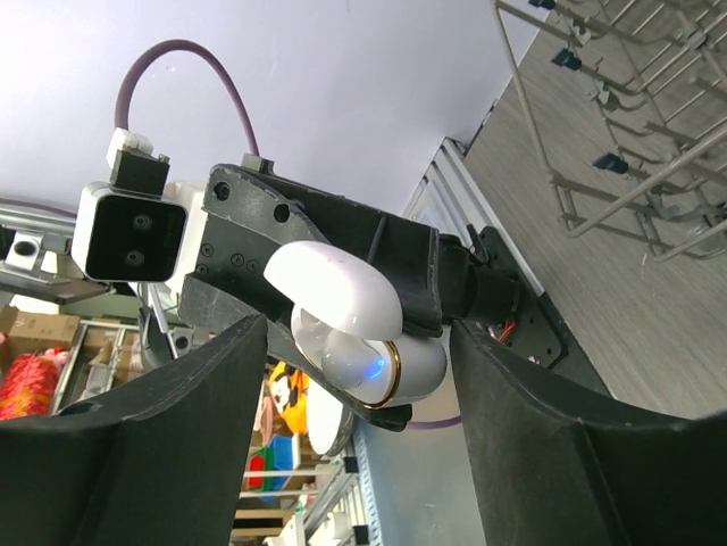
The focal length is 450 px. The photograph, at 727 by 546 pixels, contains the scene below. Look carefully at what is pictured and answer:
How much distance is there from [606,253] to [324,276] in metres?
0.364

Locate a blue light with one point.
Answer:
(376, 366)

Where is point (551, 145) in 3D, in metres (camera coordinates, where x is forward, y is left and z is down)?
(0.483, -0.203, -0.139)

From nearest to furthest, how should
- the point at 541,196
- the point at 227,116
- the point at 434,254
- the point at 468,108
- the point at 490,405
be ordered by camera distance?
the point at 490,405 < the point at 434,254 < the point at 541,196 < the point at 227,116 < the point at 468,108

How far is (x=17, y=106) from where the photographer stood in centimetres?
56.9

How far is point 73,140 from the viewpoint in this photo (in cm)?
61.0

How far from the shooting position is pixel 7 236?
687mm

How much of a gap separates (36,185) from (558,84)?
2.359 feet

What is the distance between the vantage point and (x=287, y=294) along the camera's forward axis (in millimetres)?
125

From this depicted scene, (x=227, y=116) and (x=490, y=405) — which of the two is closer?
(x=490, y=405)

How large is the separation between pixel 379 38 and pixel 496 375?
0.589m

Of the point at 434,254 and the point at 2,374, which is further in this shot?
the point at 2,374

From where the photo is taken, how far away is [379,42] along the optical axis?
586 mm

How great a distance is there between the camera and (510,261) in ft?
1.669

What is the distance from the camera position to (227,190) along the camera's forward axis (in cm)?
18.7

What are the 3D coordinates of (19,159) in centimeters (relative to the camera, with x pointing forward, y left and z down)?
(61.7, 48.4, -15.8)

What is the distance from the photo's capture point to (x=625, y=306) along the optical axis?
37.2cm

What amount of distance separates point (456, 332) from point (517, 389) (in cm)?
5.5
